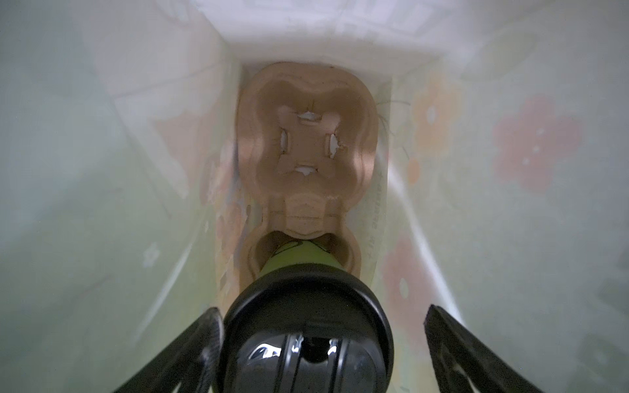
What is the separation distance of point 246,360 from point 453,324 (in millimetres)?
86

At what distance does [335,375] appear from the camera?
0.313 feet

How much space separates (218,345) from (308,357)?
3.8 cm

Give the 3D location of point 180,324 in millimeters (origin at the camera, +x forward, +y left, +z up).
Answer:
(196, 127, -108)

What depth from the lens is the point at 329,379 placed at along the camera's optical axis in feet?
0.31

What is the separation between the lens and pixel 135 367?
6.80 inches

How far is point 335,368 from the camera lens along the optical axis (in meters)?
0.10

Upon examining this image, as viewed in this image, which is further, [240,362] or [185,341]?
[240,362]

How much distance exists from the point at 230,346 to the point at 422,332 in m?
0.24

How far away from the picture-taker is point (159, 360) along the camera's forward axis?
6.3 centimetres

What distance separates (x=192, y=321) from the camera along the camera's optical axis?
3.00 inches

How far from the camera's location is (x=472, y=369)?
0.08 metres

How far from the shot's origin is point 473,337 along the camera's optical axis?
3.23 inches

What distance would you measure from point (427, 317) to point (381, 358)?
0.03 meters

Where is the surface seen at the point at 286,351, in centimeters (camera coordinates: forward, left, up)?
(9.3, 1.5, -6.3)
